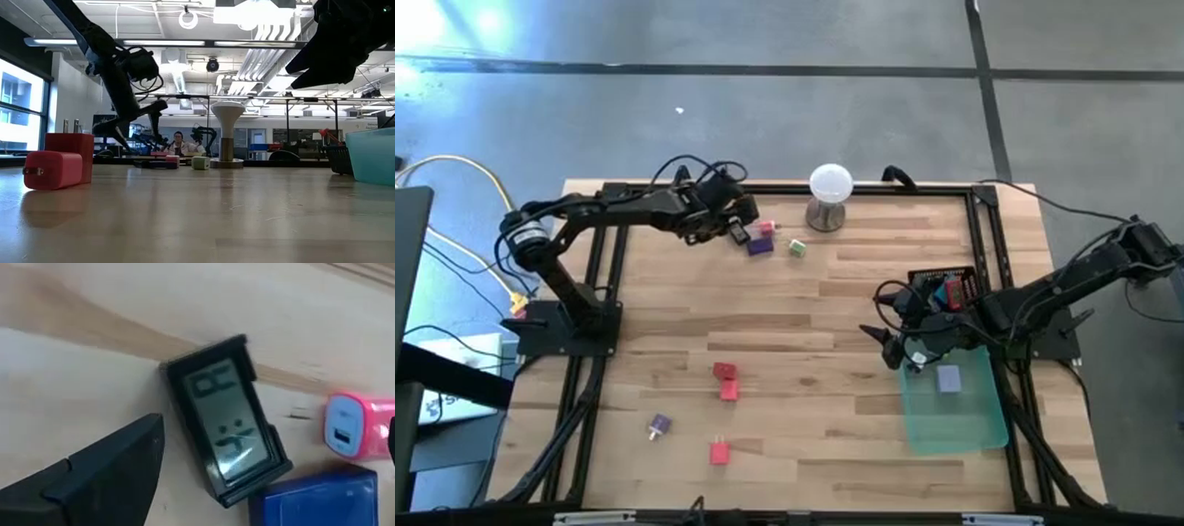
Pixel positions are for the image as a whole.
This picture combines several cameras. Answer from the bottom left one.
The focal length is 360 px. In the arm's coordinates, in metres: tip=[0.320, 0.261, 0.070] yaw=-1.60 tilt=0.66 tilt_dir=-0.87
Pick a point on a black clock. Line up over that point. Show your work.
Black clock: at (225, 418)
Where the gripper would land: (218, 424)
Gap right in the image ≈ 0.004 m
Gap up in the image ≈ 0.002 m
Image right, in the arm's axes = (cos(yaw), sin(yaw)) = (cos(-1.60), sin(-1.60)) = (-0.029, -1.000)
Image up, in the arm's axes = (-sin(yaw), cos(yaw)) = (1.000, -0.029)
Move = gap right · image right + gap up · image up = 0.004 · (-0.029, -1.000) + 0.002 · (1.000, -0.029) = (0.002, -0.004) m
New position = tip + move = (0.320, 0.261) + (0.002, -0.004) = (0.322, 0.257) m
Distance to move = √(0.002² + (-0.004)²) = 0.004 m
Lined up before moving (within 0.02 m)? 0.004 < 0.02, so yes
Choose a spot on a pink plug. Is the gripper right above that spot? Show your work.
Pink plug: at (362, 422)
Where the gripper would land: (218, 424)
Gap right in the image ≈ 0.059 m
Gap up in the image ≈ 0.000 m
Image right, in the arm's axes = (cos(yaw), sin(yaw)) = (cos(-1.60), sin(-1.60)) = (-0.029, -1.000)
Image up, in the arm's axes = (-sin(yaw), cos(yaw)) = (1.000, -0.029)
Move = gap right · image right + gap up · image up = 0.059 · (-0.029, -1.000) + 0.000 · (1.000, -0.029) = (-0.002, -0.059) m
New position = tip + move = (0.320, 0.261) + (-0.002, -0.059) = (0.318, 0.202) m
Distance to move = √((-0.002)² + (-0.059)²) = 0.059 m
Lined up (within 0.02 m)? 0.059 ≥ 0.02, so no
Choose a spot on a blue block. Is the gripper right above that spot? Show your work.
Blue block: at (314, 516)
Where the gripper would land: (218, 424)
Gap right in the image ≈ 0.044 m
Gap up in the image ≈ -0.042 m
Image right, in the arm's axes = (cos(yaw), sin(yaw)) = (cos(-1.60), sin(-1.60)) = (-0.029, -1.000)
Image up, in the arm's axes = (-sin(yaw), cos(yaw)) = (1.000, -0.029)
Move = gap right · image right + gap up · image up = 0.044 · (-0.029, -1.000) + (-0.042) · (1.000, -0.029) = (-0.043, -0.043) m
New position = tip + move = (0.320, 0.261) + (-0.043, -0.043) = (0.277, 0.218) m
Distance to move = √((-0.043)² + (-0.043)²) = 0.061 m
Lined up (within 0.02 m)? 0.061 ≥ 0.02, so no
